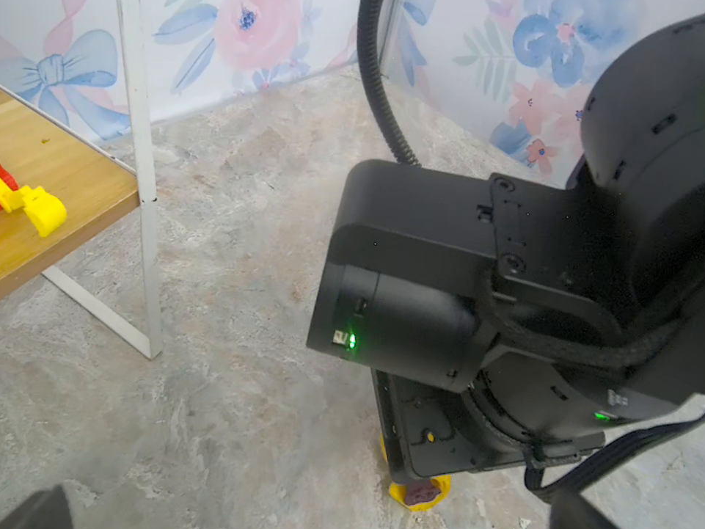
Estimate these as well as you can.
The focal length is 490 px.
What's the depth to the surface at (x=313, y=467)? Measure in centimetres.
35.2 cm.

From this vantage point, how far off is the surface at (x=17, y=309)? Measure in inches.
14.8 in.

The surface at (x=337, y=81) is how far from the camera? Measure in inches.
28.6 in.

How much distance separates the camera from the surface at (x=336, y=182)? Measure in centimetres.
56.7 cm.

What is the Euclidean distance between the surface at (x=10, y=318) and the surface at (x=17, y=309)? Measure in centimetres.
0.9 cm.

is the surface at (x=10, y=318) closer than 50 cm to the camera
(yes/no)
Yes.

